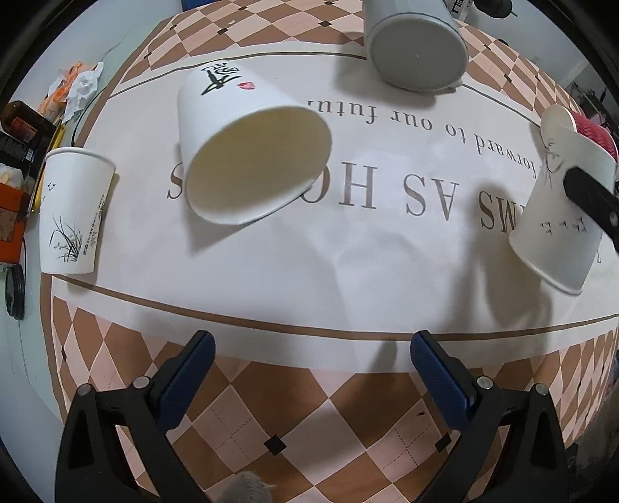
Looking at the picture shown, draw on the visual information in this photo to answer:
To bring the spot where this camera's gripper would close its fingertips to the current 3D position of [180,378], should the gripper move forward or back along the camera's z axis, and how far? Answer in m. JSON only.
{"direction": "back", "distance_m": 0.059}

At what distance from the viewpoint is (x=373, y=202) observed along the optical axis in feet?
0.487

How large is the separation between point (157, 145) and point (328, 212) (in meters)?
0.162

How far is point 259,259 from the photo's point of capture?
14.5 centimetres

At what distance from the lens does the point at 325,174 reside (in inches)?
5.92

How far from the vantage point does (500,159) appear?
0.504 feet

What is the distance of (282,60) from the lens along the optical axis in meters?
0.164

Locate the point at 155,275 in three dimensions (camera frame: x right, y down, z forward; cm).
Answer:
(-11.4, 1.0, 14.4)

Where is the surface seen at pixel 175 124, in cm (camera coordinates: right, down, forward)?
(-12.2, -12.2, 15.7)

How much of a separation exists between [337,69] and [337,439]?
30.2 centimetres

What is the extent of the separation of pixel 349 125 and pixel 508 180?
155 mm

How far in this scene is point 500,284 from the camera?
143mm

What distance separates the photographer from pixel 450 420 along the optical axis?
0.062 metres

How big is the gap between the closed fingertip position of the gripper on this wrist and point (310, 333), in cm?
1.4

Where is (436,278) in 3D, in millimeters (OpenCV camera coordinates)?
(84, 11, 144)

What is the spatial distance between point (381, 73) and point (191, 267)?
0.217 metres

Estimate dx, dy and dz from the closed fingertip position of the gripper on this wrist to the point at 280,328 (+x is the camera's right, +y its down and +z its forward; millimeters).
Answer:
(-19, 6, 10)

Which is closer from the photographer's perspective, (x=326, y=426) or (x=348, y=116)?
(x=326, y=426)

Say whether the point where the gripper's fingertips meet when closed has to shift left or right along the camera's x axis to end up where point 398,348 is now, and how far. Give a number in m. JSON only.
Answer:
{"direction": "right", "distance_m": 0.056}

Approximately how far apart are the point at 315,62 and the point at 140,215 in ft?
0.677

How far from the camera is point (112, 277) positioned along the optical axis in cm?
14.3

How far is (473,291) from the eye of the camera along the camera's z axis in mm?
143

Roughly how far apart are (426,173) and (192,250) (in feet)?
0.575
